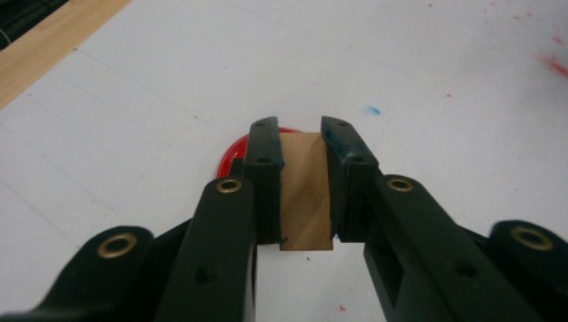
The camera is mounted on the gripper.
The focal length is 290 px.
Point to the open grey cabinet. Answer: not visible
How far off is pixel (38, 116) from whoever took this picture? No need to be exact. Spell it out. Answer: twenty-four centimetres
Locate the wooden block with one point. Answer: (304, 195)
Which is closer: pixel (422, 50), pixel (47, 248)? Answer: pixel (47, 248)
